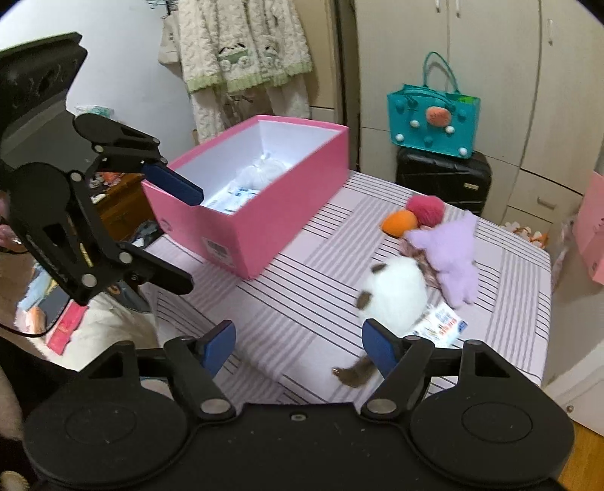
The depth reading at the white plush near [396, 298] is 0.25 m.
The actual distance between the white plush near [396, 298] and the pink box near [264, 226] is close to 0.18 m.
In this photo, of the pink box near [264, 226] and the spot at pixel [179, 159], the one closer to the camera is the pink box near [264, 226].
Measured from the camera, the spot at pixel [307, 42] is 1.00 m away.
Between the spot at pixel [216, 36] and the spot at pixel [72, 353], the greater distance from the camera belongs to the spot at pixel [216, 36].
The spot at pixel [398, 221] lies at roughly 0.37 m from the camera.
